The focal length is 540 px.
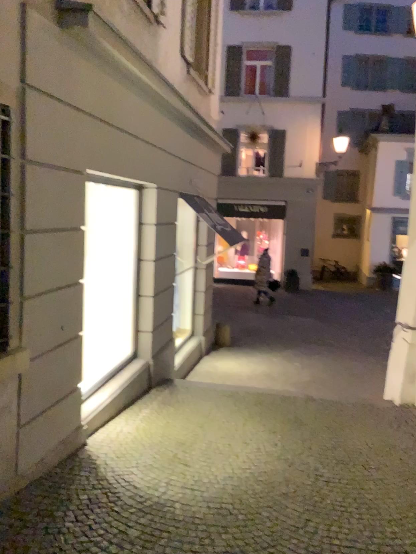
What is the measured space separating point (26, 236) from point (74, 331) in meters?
0.98

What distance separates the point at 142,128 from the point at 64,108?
155 cm

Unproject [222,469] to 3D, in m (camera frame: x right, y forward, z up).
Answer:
(0.11, 3.97, -1.41)

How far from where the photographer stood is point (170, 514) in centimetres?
325

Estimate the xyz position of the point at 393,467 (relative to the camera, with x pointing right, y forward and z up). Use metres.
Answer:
(1.44, 4.23, -1.47)

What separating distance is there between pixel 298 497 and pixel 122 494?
1162 mm

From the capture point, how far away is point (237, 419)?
5.04m

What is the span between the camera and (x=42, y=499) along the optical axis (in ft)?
10.5

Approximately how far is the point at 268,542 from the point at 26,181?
2451mm

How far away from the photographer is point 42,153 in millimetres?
3154

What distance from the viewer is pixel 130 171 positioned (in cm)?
468

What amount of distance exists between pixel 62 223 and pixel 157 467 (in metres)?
1.86

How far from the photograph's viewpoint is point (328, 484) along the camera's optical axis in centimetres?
384

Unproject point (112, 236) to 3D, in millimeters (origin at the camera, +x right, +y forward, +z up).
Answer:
(-834, 4642, 356)

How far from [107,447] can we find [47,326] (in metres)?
1.24

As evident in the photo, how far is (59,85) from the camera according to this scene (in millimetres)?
3306

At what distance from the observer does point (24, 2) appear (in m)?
2.90

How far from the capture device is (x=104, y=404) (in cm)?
474
